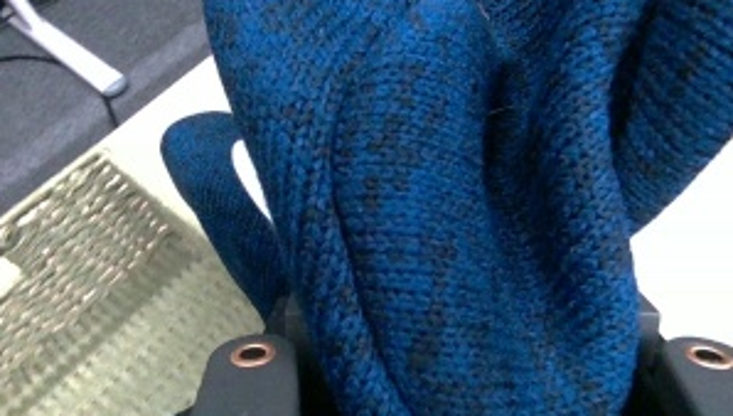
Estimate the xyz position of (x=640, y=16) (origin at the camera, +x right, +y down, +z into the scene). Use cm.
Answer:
(3.3, -2.3, 6.3)

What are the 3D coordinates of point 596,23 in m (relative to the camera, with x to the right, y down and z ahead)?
(0.028, -0.022, 0.064)

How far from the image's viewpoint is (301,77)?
0.071 m

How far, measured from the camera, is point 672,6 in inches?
2.37

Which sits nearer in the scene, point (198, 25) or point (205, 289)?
point (205, 289)

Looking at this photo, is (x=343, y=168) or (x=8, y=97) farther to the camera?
(x=8, y=97)

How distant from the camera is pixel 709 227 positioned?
411 millimetres

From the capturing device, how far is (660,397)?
0.223ft

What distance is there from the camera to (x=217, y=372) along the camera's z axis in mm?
70

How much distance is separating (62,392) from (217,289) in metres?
0.125

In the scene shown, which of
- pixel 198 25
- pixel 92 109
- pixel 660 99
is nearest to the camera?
pixel 660 99

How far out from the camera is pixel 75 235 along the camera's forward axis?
36.8 centimetres

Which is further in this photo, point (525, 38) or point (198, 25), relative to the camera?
point (198, 25)

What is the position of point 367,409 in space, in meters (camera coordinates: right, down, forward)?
(0.000, 0.026, 0.067)

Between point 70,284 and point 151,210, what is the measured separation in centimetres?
7.5

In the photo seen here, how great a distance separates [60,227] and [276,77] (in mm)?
342

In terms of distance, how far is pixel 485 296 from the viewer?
0.225 ft

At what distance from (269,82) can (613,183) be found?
4.6cm

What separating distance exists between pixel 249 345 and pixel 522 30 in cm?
5.9

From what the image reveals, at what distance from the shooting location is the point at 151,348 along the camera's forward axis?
393 millimetres

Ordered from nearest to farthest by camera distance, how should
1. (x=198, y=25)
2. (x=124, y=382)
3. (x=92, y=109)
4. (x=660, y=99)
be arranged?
(x=660, y=99) < (x=124, y=382) < (x=92, y=109) < (x=198, y=25)

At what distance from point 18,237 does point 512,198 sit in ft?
1.152

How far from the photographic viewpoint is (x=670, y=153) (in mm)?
65
